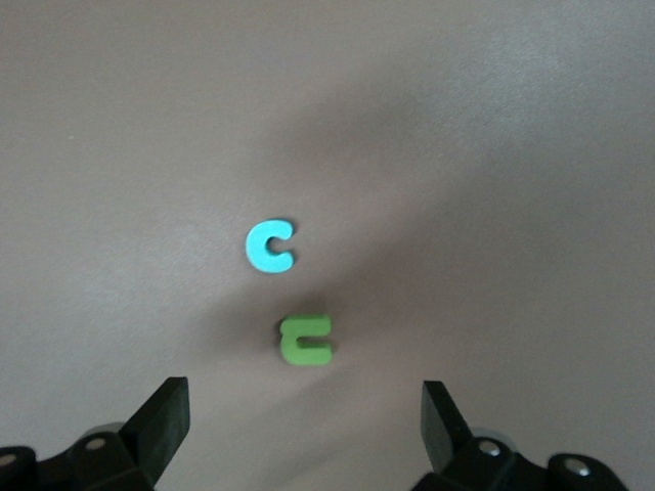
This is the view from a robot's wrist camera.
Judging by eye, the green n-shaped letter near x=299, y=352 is 19.2 cm from the camera.
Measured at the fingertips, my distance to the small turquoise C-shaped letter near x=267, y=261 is 6.4 cm.
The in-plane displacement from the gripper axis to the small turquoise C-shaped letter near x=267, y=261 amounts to 1.9 cm left and 5.5 cm up.
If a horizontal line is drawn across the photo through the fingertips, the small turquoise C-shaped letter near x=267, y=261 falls above it.
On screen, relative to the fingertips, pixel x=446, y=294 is higher.
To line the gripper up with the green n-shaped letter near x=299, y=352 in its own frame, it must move 1.0 cm up.
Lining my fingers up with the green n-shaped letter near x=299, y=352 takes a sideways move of 0.5 cm left.
